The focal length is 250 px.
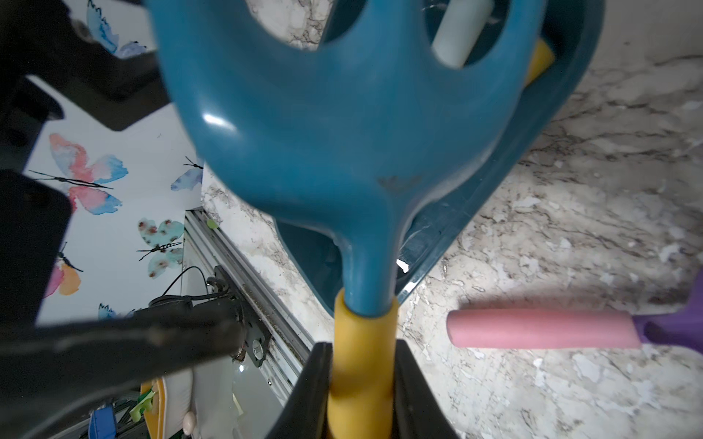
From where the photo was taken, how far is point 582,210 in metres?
0.150

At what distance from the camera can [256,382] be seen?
42.9 centimetres

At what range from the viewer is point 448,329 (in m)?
0.184

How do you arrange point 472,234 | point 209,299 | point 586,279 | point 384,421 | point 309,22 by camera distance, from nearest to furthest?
point 384,421 → point 586,279 → point 472,234 → point 309,22 → point 209,299

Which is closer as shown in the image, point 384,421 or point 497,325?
point 384,421

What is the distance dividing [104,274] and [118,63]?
2.238 feet

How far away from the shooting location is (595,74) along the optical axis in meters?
0.142

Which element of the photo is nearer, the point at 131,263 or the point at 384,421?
the point at 384,421

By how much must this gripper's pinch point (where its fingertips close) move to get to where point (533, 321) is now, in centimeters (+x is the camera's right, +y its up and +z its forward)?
(10.7, -0.9, 5.8)

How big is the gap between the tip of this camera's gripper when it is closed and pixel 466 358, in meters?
0.150

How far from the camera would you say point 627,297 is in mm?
141

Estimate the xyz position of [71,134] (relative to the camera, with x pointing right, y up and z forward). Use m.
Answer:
(-0.493, 0.136, 0.429)

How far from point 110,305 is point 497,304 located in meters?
0.785

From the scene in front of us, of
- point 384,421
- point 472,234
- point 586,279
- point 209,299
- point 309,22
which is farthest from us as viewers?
point 209,299

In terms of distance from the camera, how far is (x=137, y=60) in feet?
0.263

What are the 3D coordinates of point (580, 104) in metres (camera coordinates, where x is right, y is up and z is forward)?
(0.136, 0.063, 0.147)

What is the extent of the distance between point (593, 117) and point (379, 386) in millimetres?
182

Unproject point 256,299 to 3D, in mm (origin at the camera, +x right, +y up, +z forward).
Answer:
(-167, -132, 423)

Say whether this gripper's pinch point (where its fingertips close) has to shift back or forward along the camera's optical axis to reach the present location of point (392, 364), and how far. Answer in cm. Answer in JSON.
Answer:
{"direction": "back", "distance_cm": 2.2}

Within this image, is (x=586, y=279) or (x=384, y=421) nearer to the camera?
(x=384, y=421)

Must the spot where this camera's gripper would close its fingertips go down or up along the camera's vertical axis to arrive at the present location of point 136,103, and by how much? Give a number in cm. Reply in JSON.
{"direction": "up", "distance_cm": 8.5}

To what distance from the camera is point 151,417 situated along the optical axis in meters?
0.682

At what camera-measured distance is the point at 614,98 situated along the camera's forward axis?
5.43 inches

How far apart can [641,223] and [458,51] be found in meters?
0.138

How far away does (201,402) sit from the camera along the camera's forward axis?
2.026 feet

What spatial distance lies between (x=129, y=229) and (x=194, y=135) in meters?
0.671

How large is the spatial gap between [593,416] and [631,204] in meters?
0.124
